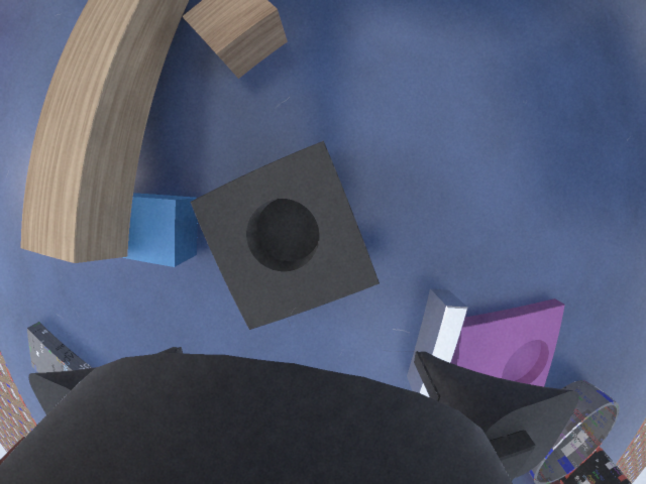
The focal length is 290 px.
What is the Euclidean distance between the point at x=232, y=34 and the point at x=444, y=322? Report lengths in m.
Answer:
About 0.189 m.
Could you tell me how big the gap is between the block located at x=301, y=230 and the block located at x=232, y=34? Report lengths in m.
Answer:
About 0.066 m.
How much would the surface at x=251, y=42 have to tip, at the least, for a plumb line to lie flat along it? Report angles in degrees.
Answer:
About 0 degrees.
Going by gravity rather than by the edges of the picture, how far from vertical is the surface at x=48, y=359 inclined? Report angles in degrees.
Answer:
About 90 degrees.
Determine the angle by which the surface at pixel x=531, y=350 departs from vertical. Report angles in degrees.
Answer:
About 90 degrees.
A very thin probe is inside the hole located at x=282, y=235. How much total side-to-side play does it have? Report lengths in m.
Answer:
About 0.034 m.
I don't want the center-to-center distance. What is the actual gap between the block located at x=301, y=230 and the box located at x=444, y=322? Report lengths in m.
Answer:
About 0.044 m.
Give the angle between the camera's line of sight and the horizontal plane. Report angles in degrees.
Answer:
About 79 degrees.
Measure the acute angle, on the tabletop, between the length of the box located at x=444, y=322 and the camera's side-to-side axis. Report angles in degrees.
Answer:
About 83 degrees.
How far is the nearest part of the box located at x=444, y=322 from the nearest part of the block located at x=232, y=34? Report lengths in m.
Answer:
About 0.178 m.
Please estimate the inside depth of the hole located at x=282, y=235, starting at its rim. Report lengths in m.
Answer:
About 0.020 m.
